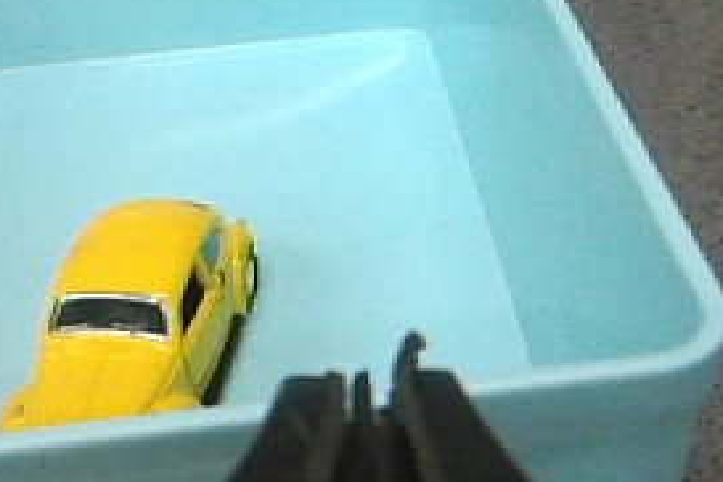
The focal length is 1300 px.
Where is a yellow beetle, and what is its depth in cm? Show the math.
Location: (154, 287)
Edge pixels: (51, 295), (218, 363)
Size in the image = sqrt((218 - 51)^2 + (363 - 295)^2) = 180 px
Physical size ≈ 4.6 cm
Distance from the camera = focal length * physical size / size in the image = 1300 * 4.6 / 180 = 33.2 cm
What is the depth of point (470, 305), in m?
0.363
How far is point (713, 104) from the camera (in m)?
0.449
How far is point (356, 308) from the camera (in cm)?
36.7
